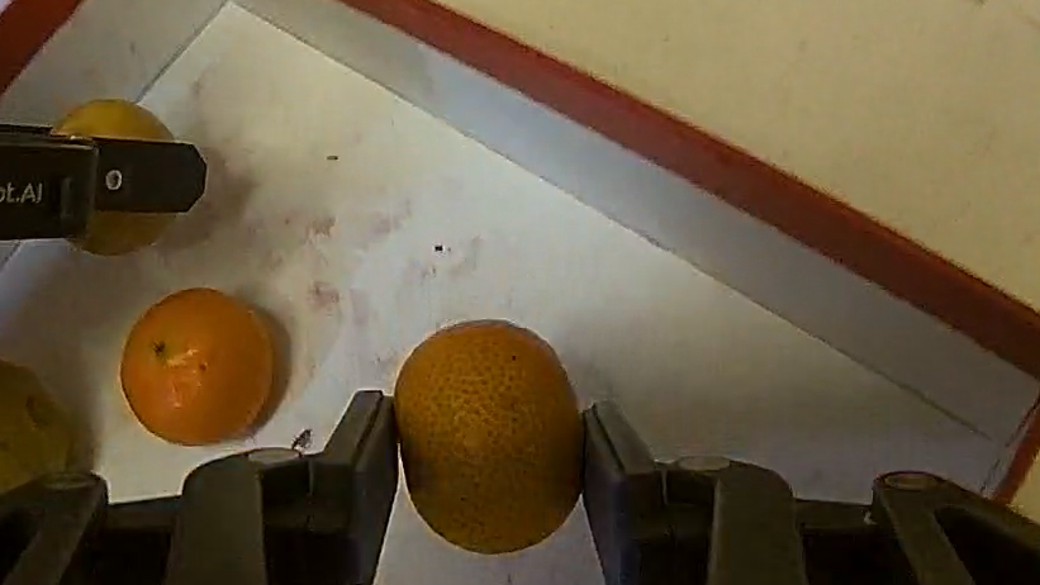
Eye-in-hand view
(1) The orange @ (487, 434) is the goal; which way does the red-rimmed white box @ (613, 105) move relative to the camera: farther or closer?
Solution: closer
(2) To get the red-rimmed white box @ (613, 105) to the orange @ (487, 434), which way does it have to go in the frame: down or up?
Solution: down
(3) is the orange @ (487, 434) less than 0.47 inches across
Yes or no?
Solution: no
